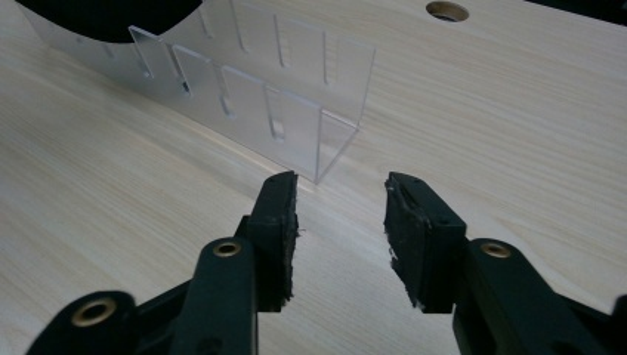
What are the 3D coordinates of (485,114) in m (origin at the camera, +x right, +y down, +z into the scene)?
(0.141, -0.051, 0.261)

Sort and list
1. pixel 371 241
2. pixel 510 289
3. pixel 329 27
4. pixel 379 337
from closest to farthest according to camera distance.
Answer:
pixel 510 289, pixel 379 337, pixel 371 241, pixel 329 27

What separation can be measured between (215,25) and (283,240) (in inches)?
9.17

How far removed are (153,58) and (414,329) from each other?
0.738ft

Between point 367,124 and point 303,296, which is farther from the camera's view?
point 367,124

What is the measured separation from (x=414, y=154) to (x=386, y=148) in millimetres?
20

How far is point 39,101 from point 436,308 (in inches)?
12.37

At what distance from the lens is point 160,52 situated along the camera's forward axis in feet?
0.657

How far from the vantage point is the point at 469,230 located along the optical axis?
197mm

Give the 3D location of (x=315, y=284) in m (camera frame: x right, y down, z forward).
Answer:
(0.001, 0.058, 0.174)

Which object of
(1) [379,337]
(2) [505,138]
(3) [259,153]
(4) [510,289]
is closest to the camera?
(4) [510,289]

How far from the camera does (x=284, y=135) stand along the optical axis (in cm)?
19.0

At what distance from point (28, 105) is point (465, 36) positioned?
40.2 cm

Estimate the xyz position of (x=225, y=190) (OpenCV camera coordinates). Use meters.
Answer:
(-0.056, 0.008, 0.207)

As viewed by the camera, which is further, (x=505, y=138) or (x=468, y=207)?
(x=505, y=138)

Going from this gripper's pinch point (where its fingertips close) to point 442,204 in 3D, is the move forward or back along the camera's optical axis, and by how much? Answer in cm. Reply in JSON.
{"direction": "back", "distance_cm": 3.0}

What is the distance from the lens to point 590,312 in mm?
63

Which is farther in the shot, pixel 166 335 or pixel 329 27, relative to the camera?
pixel 329 27

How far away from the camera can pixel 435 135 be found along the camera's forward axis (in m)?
0.245

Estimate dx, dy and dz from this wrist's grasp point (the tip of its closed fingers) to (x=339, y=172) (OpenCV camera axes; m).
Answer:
(0.009, -0.010, 0.107)

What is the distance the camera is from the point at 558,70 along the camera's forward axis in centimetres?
30.4

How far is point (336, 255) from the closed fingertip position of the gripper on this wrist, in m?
0.081

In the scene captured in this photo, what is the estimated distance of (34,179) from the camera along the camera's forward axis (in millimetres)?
207

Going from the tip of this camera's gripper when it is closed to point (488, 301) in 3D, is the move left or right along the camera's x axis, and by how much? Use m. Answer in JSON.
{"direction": "right", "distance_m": 0.023}

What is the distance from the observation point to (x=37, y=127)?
23.4 centimetres

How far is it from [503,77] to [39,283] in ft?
1.225

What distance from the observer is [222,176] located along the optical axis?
0.700 ft
